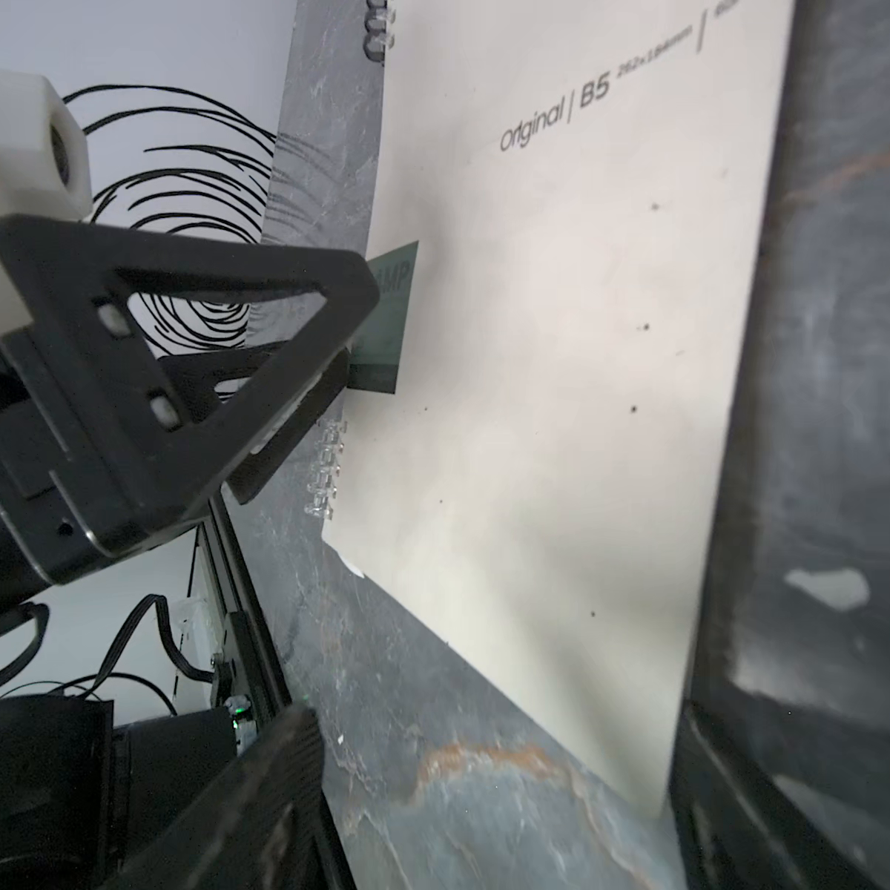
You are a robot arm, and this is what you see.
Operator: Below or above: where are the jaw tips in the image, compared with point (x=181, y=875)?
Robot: above
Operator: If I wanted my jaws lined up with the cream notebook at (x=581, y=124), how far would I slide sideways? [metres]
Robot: right by 0.020 metres
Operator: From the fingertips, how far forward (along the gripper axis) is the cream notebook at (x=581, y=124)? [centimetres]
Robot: 7.9 centimetres
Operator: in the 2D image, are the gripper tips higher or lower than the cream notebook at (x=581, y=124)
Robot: lower
